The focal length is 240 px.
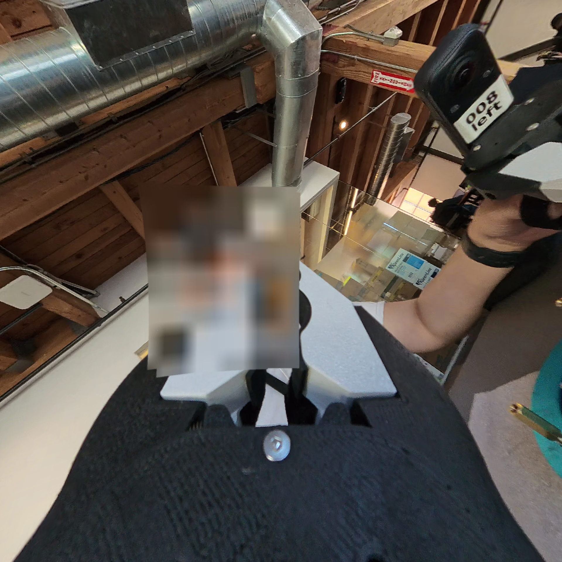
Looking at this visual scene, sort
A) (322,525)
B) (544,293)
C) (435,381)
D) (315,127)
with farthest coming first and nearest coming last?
(315,127) → (544,293) → (435,381) → (322,525)

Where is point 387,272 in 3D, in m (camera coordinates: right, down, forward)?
(1.288, -0.108, 2.839)

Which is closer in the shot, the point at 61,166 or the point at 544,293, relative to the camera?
the point at 544,293

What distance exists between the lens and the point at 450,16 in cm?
468.8

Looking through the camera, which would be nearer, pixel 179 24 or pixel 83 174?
pixel 179 24

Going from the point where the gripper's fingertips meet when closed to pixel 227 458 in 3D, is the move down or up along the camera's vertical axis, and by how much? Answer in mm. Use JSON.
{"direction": "down", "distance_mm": 49}

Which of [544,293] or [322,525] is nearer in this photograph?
[322,525]

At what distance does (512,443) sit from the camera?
5.95 inches

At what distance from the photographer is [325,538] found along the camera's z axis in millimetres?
39

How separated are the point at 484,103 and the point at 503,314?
22.7 centimetres

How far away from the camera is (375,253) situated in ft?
9.84

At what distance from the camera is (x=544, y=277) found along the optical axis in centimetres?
25.5

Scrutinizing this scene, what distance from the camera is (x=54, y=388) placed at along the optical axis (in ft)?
7.40

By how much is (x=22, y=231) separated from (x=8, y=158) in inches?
33.96

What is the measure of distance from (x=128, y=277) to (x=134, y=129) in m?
1.72

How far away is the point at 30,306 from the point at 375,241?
3.55 meters

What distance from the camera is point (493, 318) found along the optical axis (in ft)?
0.97

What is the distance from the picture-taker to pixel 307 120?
2437mm

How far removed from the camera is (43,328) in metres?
2.60

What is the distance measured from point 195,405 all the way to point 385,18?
15.035ft

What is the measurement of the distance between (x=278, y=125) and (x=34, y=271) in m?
2.49

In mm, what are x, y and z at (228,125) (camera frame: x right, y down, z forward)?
(-594, -1773, 2682)

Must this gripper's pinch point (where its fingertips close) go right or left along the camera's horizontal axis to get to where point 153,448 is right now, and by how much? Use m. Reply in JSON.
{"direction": "left", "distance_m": 0.026}

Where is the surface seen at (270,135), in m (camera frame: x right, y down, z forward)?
(-0.150, -2.158, 3.509)

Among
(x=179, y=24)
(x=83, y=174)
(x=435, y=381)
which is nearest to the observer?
(x=435, y=381)

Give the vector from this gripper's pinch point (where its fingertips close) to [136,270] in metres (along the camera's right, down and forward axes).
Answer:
(-1.772, -0.118, 2.748)

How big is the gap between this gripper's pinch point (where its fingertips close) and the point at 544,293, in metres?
0.28
